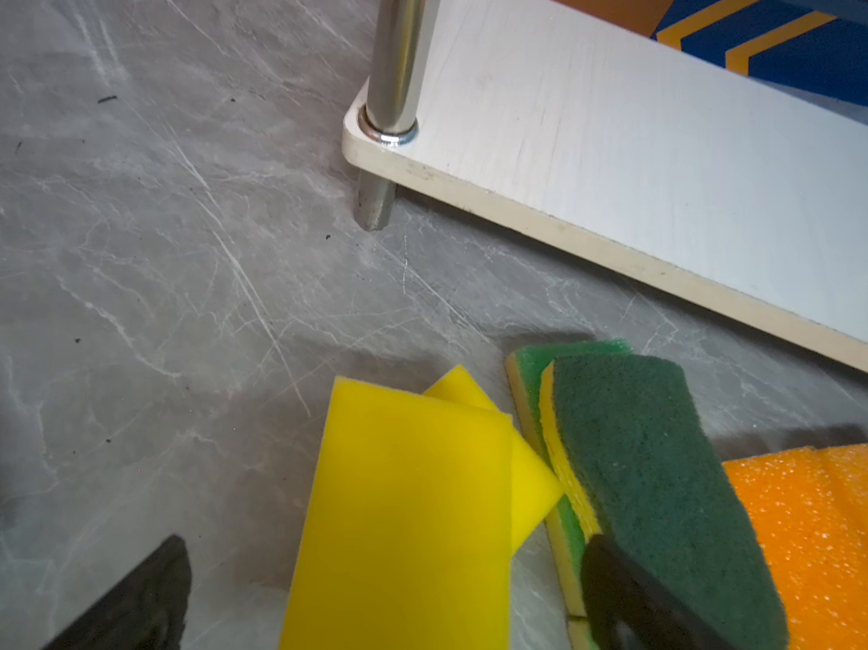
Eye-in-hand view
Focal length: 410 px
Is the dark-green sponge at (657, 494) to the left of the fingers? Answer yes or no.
No

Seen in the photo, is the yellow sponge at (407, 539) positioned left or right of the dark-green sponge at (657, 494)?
Left

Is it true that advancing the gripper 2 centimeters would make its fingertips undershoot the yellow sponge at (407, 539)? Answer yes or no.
Yes

